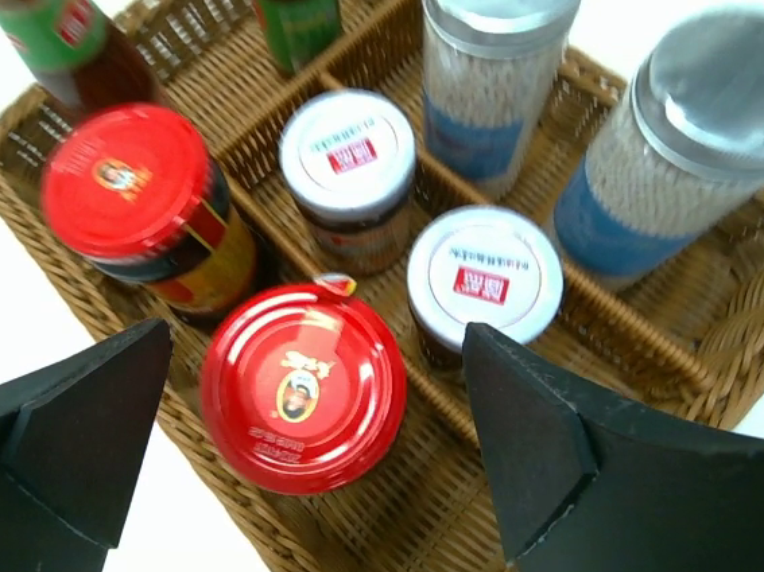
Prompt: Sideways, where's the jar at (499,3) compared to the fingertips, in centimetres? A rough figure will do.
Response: 6cm to the right, more or less.

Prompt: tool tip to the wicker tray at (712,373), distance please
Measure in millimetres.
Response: Looks like 190mm.

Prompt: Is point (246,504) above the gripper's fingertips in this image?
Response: No.

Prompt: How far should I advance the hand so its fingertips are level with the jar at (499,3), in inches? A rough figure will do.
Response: Looks like 4in.

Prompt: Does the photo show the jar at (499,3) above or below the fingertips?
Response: The jar at (499,3) appears above the fingertips in the photo.

